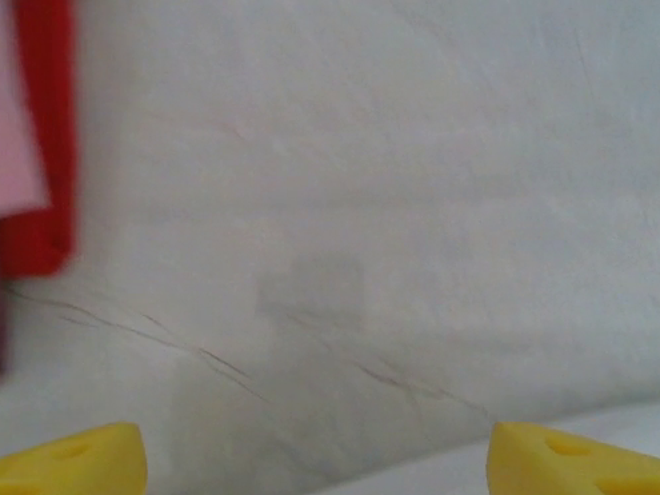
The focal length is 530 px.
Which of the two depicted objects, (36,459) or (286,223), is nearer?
(36,459)

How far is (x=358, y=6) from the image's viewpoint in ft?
0.492

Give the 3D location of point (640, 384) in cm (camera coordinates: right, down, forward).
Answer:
(8.4, 3.7, 14.3)

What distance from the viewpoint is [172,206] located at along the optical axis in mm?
143

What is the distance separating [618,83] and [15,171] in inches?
6.25

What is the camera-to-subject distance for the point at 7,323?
0.443 ft

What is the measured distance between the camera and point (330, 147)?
146mm

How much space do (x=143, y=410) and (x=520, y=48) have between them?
0.476ft

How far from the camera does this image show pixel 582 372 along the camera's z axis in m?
0.143

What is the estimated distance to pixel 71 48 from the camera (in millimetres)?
141

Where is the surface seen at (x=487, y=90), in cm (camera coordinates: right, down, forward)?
(4.4, -4.4, 14.9)

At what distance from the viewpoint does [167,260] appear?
14.2 centimetres

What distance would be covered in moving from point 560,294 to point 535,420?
0.035 m

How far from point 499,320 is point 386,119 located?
0.208ft

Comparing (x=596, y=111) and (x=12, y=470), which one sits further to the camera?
(x=596, y=111)

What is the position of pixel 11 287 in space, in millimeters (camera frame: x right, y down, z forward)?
(-87, 11, 139)

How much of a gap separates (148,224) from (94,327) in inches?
1.24

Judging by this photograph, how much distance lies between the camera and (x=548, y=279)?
0.145 metres

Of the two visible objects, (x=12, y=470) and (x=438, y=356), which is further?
(x=438, y=356)

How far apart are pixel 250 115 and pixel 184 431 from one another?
0.289 feet

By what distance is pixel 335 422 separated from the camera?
0.139 metres
